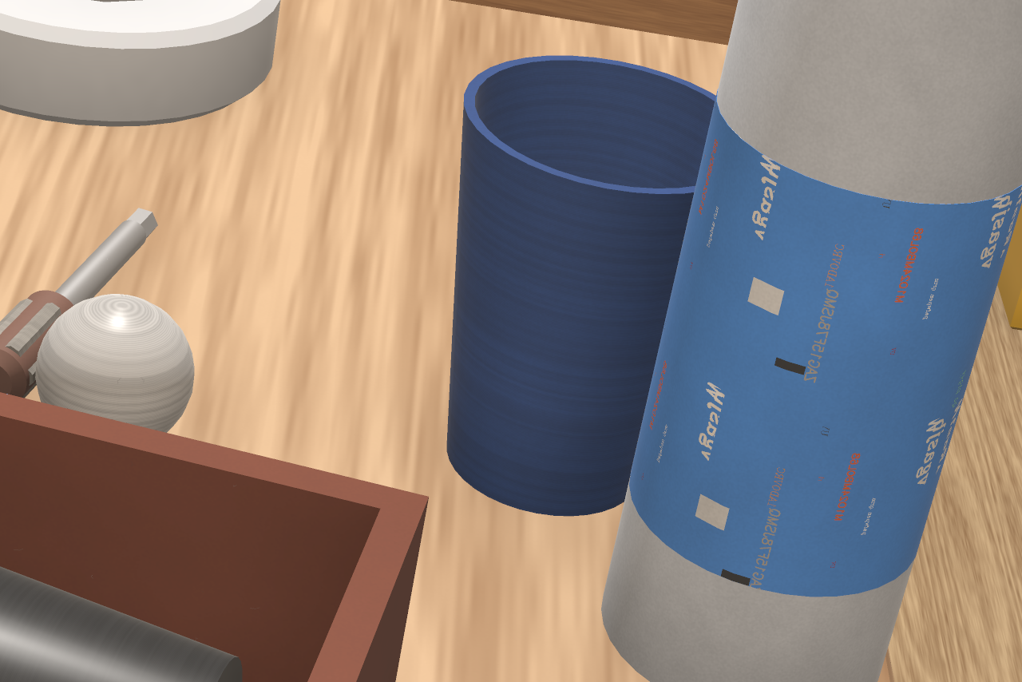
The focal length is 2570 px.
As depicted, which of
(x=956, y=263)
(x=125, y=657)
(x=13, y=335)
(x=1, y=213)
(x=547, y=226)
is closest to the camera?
(x=125, y=657)

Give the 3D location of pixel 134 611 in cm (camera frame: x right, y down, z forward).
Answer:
(-8.7, 6.3, 59.7)

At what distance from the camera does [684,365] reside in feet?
2.041

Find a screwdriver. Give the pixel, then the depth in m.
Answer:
(50, 306), 0.729 m

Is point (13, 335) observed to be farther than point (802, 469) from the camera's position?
Yes

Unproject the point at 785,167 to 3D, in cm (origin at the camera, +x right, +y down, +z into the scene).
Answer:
(6.2, -3.9, 58.1)

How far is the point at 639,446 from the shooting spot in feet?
2.142

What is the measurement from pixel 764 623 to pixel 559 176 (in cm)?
12.3

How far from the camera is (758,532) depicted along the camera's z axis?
623mm

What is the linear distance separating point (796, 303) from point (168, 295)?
25.5cm

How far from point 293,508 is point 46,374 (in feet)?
0.452

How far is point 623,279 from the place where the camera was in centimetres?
66.7

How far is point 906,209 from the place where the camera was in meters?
0.577

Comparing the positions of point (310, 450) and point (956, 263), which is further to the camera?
point (310, 450)

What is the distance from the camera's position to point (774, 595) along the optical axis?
2.069 ft

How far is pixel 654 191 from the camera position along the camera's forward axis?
2.142 feet

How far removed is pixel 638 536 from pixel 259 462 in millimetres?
117

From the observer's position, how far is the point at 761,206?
1.931ft

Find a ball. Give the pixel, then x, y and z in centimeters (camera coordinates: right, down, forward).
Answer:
[117,362], at (-10.4, 0.6, 68.0)
